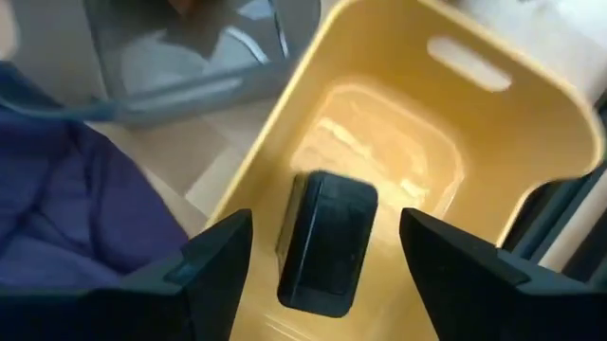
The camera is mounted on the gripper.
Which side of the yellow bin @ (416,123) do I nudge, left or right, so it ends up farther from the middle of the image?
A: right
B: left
B: left
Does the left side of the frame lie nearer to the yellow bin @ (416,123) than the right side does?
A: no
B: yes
A: no
